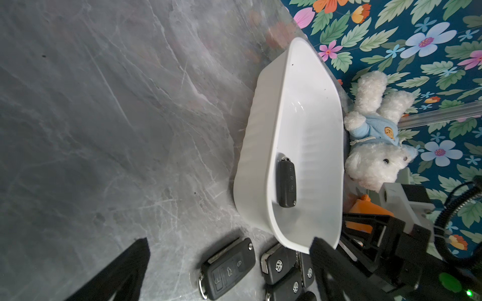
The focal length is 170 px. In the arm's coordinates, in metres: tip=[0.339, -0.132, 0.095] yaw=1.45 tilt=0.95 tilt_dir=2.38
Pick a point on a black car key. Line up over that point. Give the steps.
Black car key: pixel (225, 269)
Going straight down, the gripper lands at: (176, 226)
Offset right in the image ≈ 0.046 m
Offset up in the image ≈ -0.040 m
Image right, in the arm's axes = (cos(yaw), sin(yaw)) = (cos(1.45), sin(1.45)) = (0.121, 0.993)
Image up, in the arm's axes = (-sin(yaw), cos(yaw)) = (-0.993, 0.121)
Move = offset right · image right + offset up · image up = 0.046 · (0.121, 0.993) + (-0.040) · (-0.993, 0.121) = (0.045, 0.041) m
Target = tip + move = (0.339, -0.132) + (0.045, 0.041) = (0.384, -0.091) m
Length of the move = √(0.045² + 0.041²) = 0.061 m
Already lined up (within 0.02 m)? 0.061 ≥ 0.02, so no
